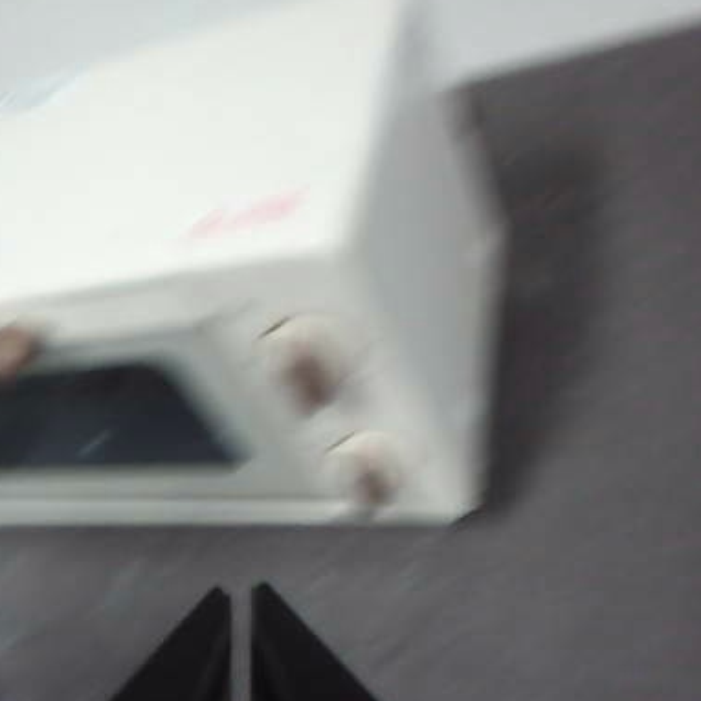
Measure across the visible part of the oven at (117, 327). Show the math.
Actual span ≈ 26.1 cm
Endpoints: (44, 90), (179, 524)
Span in the image = √((179 - 44)² + (524 - 90)²) = 455 px
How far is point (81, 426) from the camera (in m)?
0.42
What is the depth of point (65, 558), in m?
0.52
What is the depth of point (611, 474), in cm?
40.7
